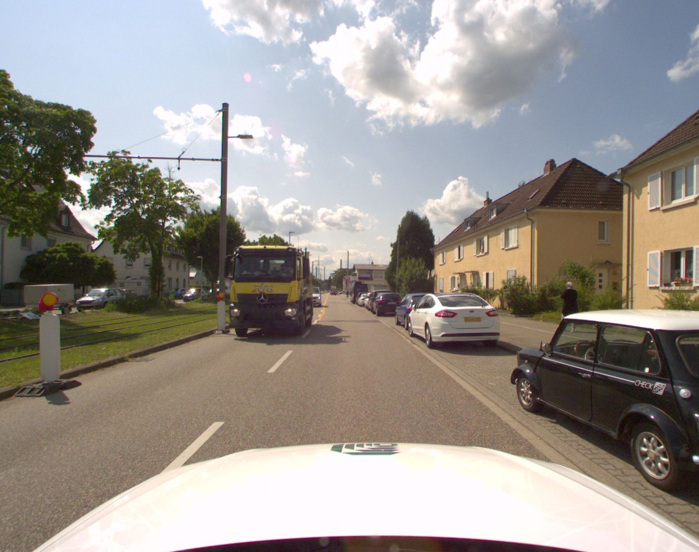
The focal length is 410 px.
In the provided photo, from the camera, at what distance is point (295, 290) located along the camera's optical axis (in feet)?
46.5

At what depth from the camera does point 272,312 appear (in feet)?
46.1

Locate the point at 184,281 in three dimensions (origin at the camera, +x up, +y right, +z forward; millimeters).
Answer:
(-954, -28900, 72232)

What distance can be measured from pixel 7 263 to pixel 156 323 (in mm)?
22335

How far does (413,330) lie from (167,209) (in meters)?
26.3

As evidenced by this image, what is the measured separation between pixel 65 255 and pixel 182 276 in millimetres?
36386

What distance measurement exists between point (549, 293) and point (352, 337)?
13.2 meters

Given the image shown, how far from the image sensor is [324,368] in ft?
27.0

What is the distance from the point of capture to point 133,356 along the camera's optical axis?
9.51 m

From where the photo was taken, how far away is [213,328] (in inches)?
630

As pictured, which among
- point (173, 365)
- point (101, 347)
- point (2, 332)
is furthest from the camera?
point (2, 332)

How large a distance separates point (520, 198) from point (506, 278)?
662 cm

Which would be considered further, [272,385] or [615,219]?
[615,219]

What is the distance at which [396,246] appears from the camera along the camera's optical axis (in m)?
61.4

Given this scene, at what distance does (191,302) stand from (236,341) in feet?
96.9

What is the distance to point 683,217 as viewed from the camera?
13.9m

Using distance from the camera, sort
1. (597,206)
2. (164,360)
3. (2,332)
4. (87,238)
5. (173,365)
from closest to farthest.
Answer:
(173,365)
(164,360)
(2,332)
(597,206)
(87,238)

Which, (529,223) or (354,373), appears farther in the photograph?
(529,223)

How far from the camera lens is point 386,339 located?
1316 centimetres

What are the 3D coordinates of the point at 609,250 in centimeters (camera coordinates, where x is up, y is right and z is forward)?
(147, 1546, 2404)

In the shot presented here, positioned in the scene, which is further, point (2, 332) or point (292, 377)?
point (2, 332)

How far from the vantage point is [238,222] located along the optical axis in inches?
2126

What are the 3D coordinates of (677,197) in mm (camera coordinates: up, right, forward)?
(2802, 11849, 14581)
